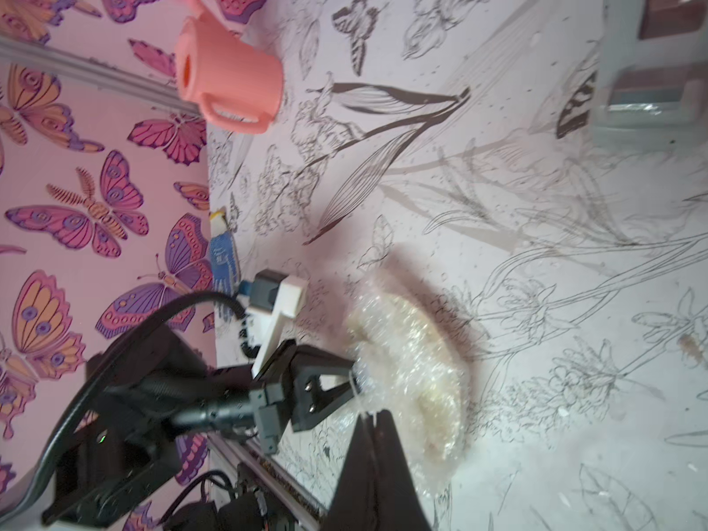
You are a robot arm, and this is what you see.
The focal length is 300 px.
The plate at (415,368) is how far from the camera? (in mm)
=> Depth: 249 millimetres.
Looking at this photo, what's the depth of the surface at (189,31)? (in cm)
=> The camera is 39.1 centimetres from the surface at (189,31).
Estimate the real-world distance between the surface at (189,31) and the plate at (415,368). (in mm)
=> That's roughly 467 millimetres.
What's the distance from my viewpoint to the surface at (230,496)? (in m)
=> Roughly 0.603 metres.
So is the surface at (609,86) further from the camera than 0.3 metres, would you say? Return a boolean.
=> False
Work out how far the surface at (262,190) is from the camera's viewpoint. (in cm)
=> Approximately 52.4 centimetres.
